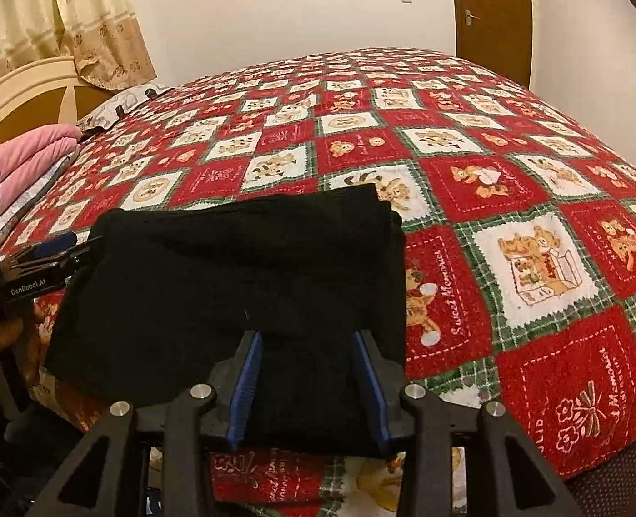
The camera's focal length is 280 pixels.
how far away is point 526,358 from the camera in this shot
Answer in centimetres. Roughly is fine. around 10 centimetres
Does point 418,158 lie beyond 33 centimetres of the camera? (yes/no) no
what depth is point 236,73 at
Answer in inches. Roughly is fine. around 42 inches
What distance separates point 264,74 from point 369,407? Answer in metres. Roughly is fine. around 1.01 metres
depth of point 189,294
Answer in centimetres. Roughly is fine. around 14 centimetres
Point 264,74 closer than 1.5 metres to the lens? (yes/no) yes
